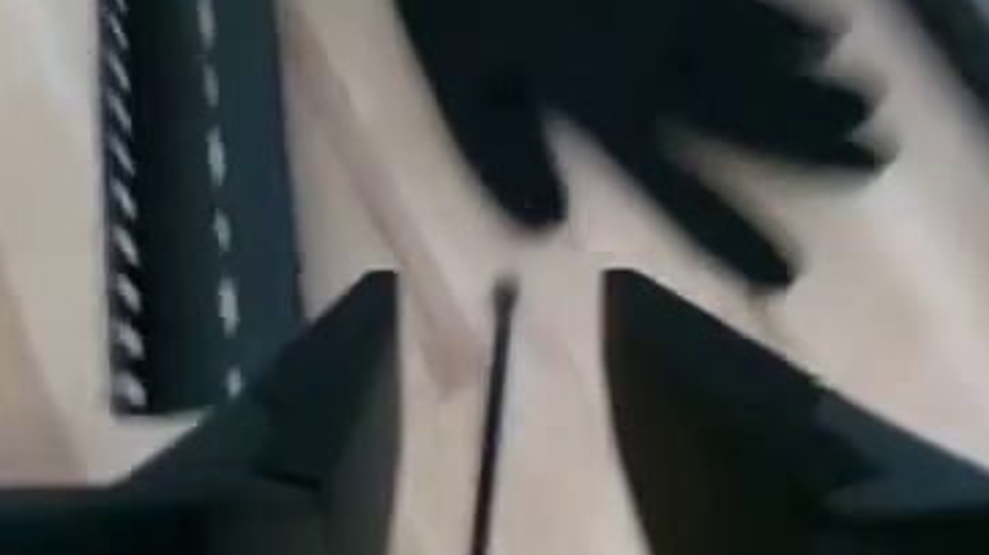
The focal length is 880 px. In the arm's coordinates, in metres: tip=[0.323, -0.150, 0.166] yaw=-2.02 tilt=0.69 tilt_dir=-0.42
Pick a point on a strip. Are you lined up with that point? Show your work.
Strip: pixel (493, 436)
Spot straight below the gripper: (479, 409)
Offset right in the image ≈ 0.005 m
Offset up in the image ≈ -0.008 m
Image right, in the arm's axes = (cos(yaw), sin(yaw)) = (cos(-2.02), sin(-2.02)) = (-0.434, -0.901)
Image up, in the arm's axes = (-sin(yaw), cos(yaw)) = (0.901, -0.434)
Move = offset right * image right + offset up * image up = 0.005 * (-0.434, -0.901) + (-0.008) * (0.901, -0.434) = (-0.009, -0.001) m
New position = tip + move = (0.323, -0.150) + (-0.009, -0.001) = (0.314, -0.151) m
Distance to move = sqrt((-0.009)^2 + (-0.001)^2) = 0.009 m
Lined up (within 0.02 m)? 0.009 < 0.02, so yes
